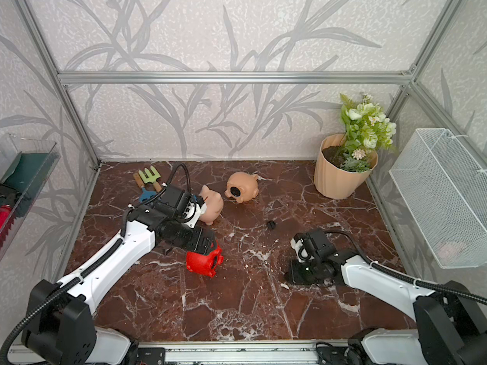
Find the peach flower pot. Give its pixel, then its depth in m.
(330, 179), 0.995 m
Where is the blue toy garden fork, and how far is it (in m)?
(149, 196), 1.089 m
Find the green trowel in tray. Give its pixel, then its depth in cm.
(24, 176), 75.7 cm
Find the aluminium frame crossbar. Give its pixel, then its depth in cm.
(378, 77), 95.2 cm
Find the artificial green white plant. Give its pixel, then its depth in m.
(369, 130), 0.888 m
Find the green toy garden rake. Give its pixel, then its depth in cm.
(154, 176), 115.8 cm
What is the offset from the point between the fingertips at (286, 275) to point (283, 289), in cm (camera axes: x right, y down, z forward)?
-1.3, 3.9, -1.3
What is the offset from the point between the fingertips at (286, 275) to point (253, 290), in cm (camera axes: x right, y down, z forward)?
-10.6, 4.0, -1.7
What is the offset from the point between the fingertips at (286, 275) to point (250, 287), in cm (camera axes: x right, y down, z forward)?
-11.3, 3.2, -1.2
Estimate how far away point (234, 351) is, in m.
0.78
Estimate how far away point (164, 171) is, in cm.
119.7
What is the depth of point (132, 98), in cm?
104.2
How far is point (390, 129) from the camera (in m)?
0.94
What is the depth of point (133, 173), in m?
1.19
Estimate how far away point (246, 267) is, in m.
0.93
